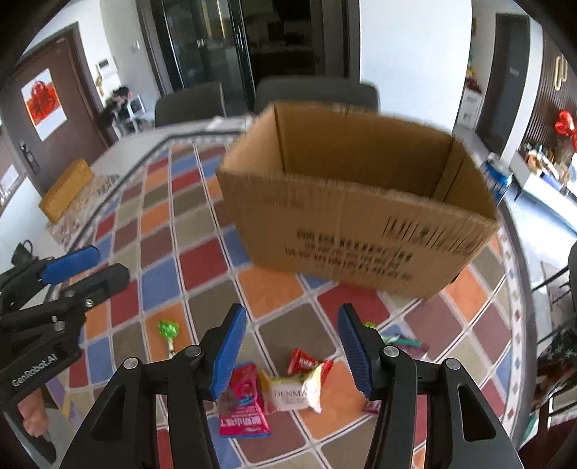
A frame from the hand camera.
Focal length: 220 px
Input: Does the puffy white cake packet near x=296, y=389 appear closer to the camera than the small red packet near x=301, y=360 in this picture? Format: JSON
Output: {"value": true}
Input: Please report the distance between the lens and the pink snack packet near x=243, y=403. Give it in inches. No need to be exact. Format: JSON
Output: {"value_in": 7}
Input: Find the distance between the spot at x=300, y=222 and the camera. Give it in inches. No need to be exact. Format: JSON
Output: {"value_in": 7}
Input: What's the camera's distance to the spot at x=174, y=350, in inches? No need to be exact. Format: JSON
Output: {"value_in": 9}
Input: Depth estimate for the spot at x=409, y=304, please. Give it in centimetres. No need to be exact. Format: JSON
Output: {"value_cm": 23}
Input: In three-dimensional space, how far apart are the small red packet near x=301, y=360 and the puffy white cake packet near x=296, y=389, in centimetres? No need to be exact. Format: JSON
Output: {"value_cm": 3}
